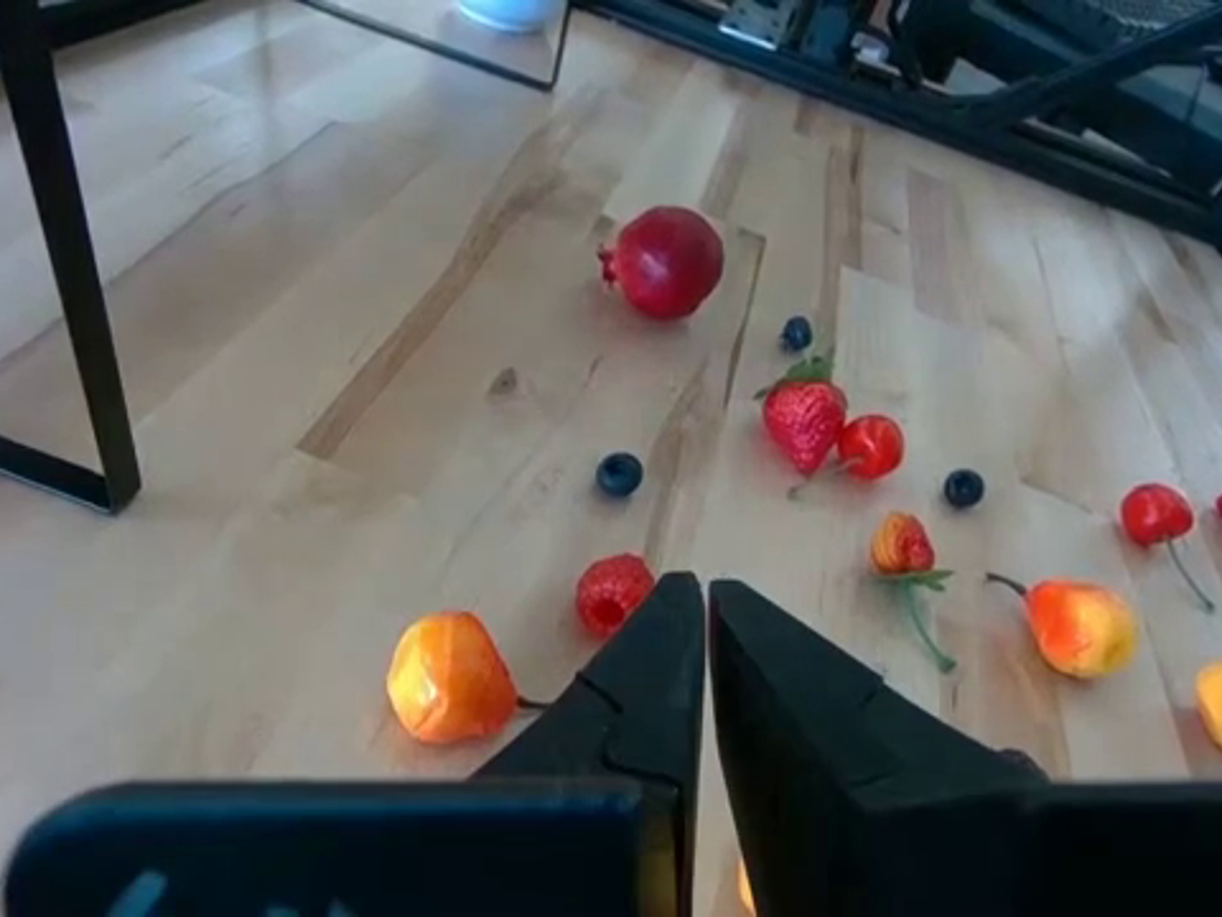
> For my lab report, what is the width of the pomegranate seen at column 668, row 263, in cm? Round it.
5 centimeters
